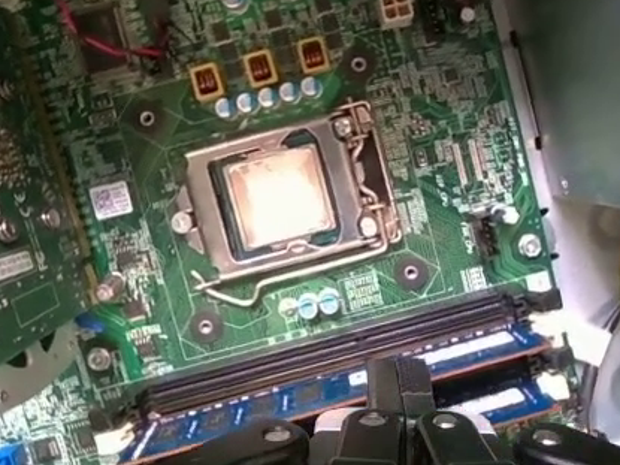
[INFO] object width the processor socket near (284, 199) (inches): 2.0
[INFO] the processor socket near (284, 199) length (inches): 2.9
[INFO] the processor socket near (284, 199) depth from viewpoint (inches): 7.9
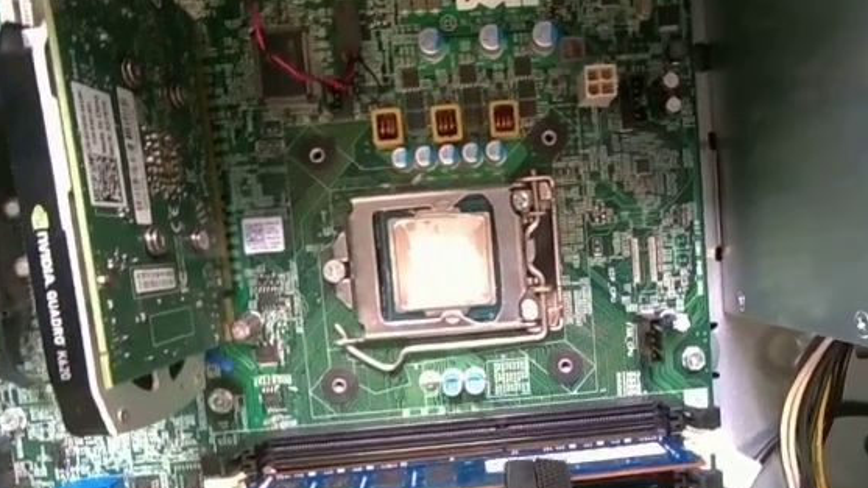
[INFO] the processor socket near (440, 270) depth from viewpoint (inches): 7.8
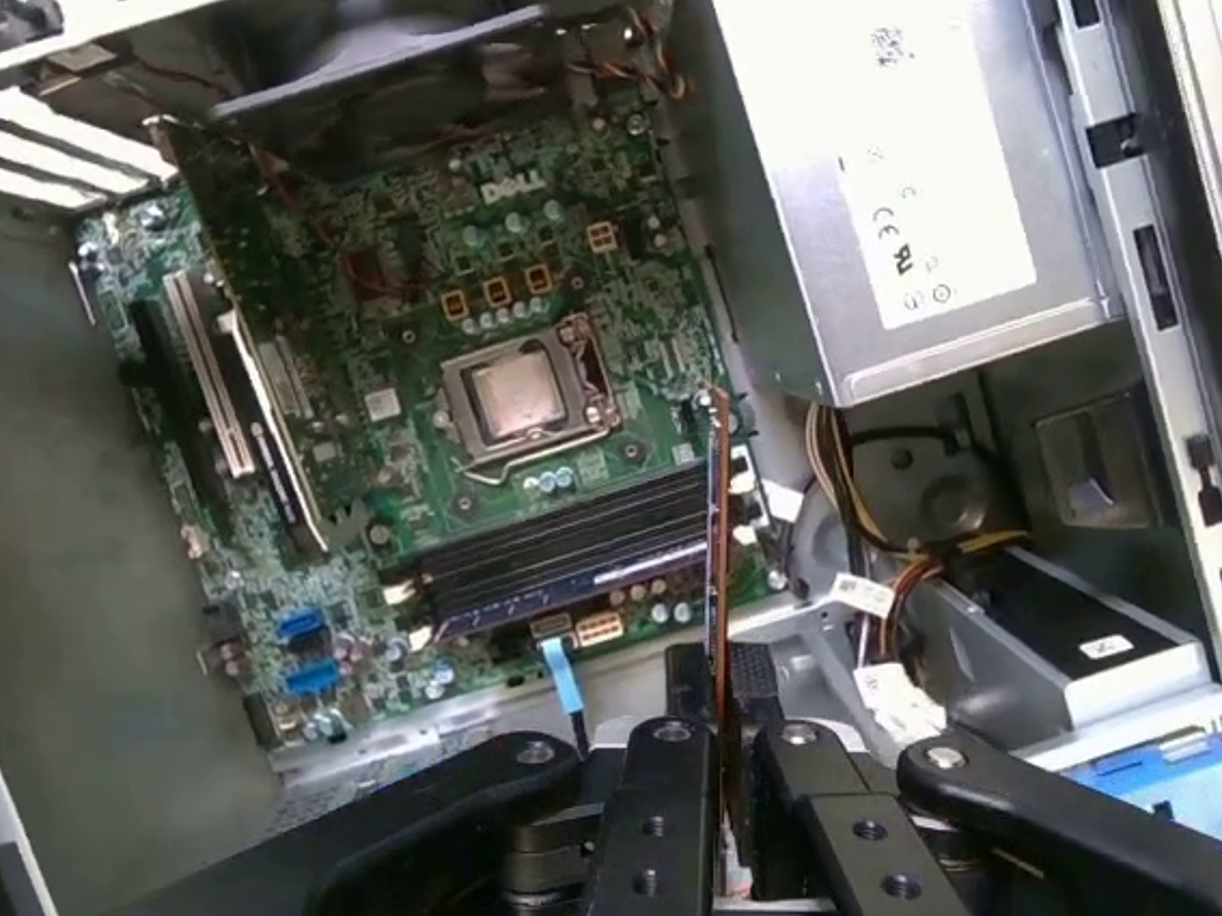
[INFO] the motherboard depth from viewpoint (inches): 14.3
